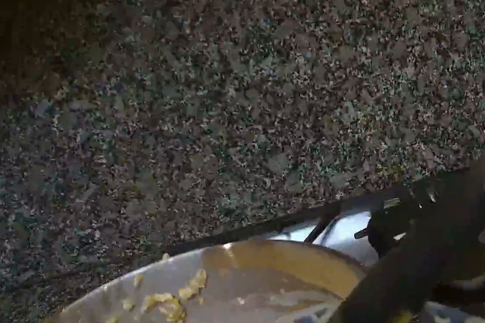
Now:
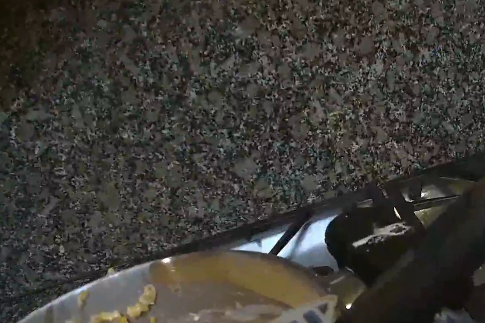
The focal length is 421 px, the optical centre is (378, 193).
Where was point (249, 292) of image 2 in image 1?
[294, 279]
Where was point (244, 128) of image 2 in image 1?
[279, 125]
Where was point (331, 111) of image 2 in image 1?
[362, 111]
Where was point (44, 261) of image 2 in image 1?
[80, 245]
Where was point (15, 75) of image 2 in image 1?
[60, 65]
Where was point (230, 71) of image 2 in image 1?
[268, 70]
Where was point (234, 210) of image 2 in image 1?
[265, 203]
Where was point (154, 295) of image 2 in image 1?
[205, 278]
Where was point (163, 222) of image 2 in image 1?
[197, 212]
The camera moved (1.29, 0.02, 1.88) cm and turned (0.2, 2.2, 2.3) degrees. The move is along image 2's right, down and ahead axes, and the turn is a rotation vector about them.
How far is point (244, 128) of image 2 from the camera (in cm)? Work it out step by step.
Match in image 1: (279, 125)
Lens distortion: small
Without the rotation = (279, 125) rotated by (-0.2, -2.2, -2.3) degrees = (259, 130)
Shift in x = 259 - 244 = 15 px
Pixels from centre = 259 - 378 = -119 px
Depth = (focal length × move right - pixels from centre × move ahead) / shift = (421 × 1.29 - (-119) × 1.88) / 15 = (543.09 - (-223.72)) / 15 = 766.81 / 15 = 51.1 cm
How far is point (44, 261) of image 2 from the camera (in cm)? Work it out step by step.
Match in image 1: (80, 245)
Lens distortion: too large to triangulate
Estimated depth ≈ 49.5 cm
